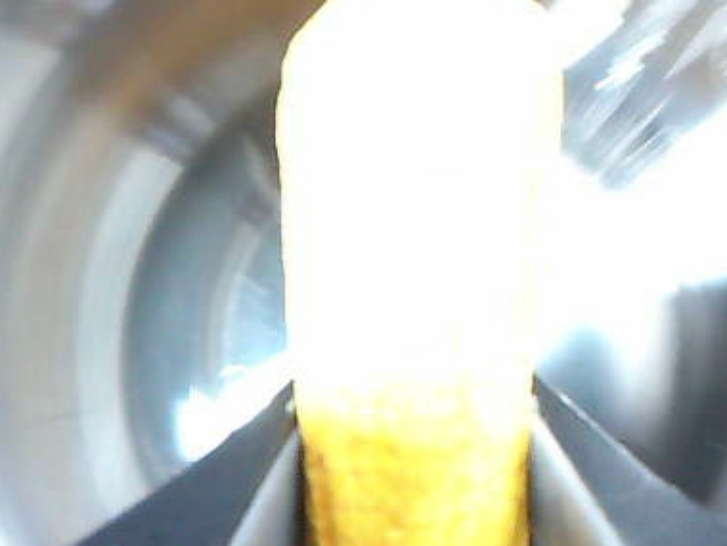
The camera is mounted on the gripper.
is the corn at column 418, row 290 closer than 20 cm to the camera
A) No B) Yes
B) Yes
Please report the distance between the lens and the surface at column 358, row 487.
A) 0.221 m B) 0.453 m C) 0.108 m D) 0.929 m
C) 0.108 m
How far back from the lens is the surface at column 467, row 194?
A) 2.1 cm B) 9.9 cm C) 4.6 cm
B) 9.9 cm
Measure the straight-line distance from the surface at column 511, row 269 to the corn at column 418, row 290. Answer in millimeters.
12 mm.
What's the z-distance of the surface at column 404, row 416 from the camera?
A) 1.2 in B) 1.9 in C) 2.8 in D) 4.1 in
D) 4.1 in
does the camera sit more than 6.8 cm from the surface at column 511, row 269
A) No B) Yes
B) Yes
